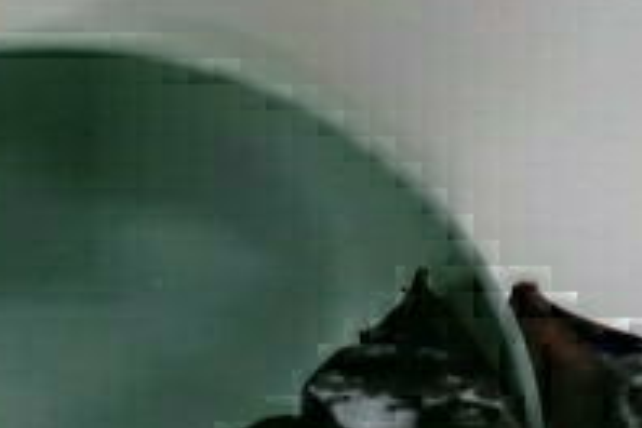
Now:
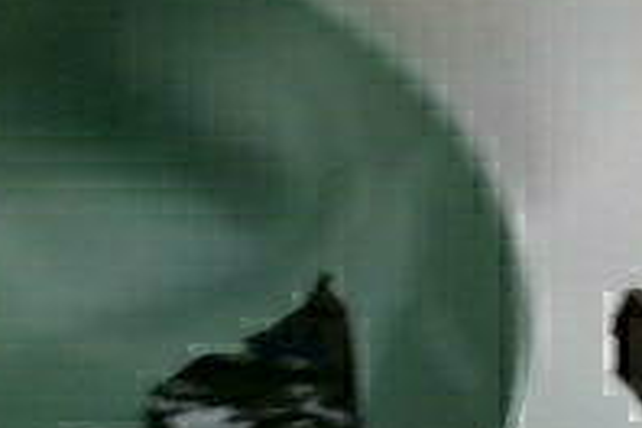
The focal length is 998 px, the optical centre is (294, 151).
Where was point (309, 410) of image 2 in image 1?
on the gripper
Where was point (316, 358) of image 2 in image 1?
on the gripper
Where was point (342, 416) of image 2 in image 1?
on the gripper
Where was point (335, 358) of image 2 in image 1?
on the gripper
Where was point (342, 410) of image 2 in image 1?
on the gripper
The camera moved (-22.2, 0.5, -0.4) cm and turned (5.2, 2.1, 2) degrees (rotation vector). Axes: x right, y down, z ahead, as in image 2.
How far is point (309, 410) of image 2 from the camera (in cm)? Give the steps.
Match in image 1: it moves with the camera, so can't triangulate
Depth ~ 11.6 cm
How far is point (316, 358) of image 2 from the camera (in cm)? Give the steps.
Match in image 1: it moves with the camera, so can't triangulate
Depth ~ 13.4 cm
